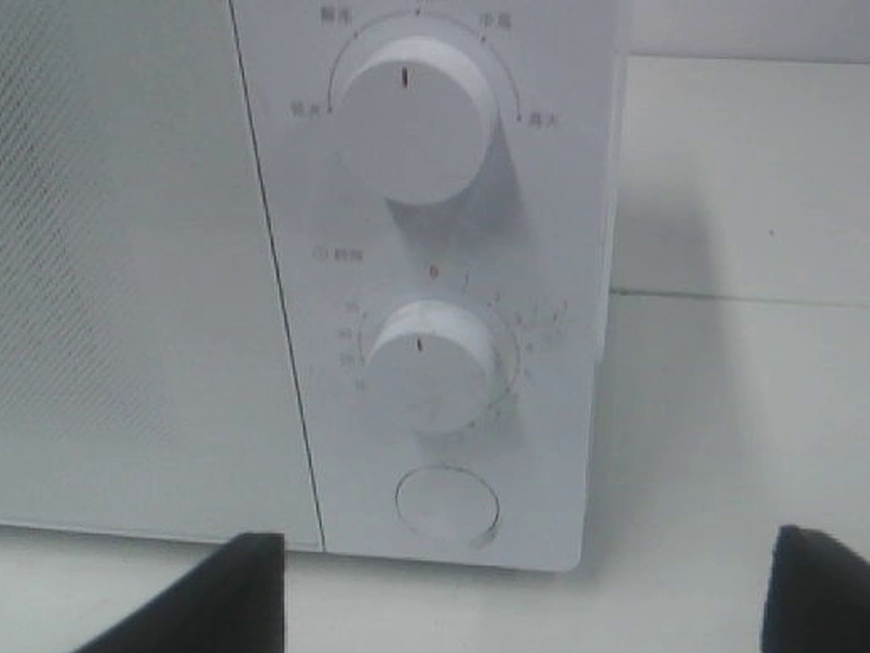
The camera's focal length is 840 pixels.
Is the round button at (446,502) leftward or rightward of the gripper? Left!
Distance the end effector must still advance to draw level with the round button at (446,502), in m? Around 0.150 metres forward.
